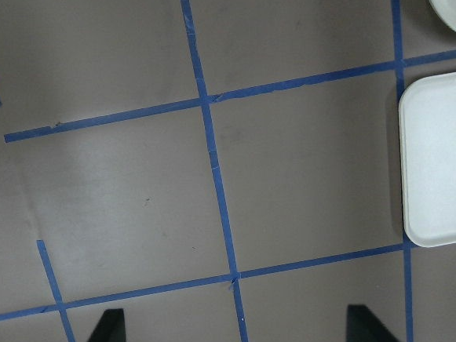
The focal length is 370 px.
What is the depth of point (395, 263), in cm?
50.5
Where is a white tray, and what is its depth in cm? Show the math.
Position in the image: (427, 108)
Edges: (427, 78), (427, 246)
Size in pixels = 246 − 78 = 168 px
True size ≈ 22.3 cm
Depth = focal length × true size / size in pixels = 370 × 22.3 / 168 = 49.1 cm
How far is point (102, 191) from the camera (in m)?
0.47
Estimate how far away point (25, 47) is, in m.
0.43
